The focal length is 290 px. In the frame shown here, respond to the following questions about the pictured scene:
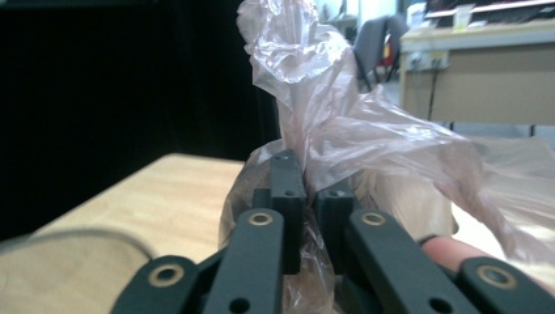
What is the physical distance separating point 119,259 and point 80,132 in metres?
0.901

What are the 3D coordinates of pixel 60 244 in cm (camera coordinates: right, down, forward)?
(-31.7, 12.8, 41.3)

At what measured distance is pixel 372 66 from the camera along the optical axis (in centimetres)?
308.8

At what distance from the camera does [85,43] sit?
1037 mm

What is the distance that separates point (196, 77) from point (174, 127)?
0.288 metres

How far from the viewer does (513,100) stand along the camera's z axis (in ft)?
3.980

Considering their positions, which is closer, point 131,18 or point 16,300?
point 16,300

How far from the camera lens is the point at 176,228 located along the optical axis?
1.331 feet

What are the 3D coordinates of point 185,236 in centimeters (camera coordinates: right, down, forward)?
(-12.5, 10.8, 38.7)

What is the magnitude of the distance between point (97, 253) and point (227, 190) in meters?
0.201

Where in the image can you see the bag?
[340, 123]

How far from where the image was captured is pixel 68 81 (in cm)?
100.2

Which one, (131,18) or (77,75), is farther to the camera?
(131,18)

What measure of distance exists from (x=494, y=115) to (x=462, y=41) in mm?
368

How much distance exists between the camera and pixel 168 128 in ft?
4.656

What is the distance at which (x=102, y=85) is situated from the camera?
1109 mm

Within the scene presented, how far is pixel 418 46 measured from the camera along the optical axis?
128.5cm

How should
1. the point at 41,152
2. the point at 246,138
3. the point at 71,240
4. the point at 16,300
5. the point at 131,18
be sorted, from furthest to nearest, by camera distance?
the point at 246,138
the point at 131,18
the point at 41,152
the point at 71,240
the point at 16,300
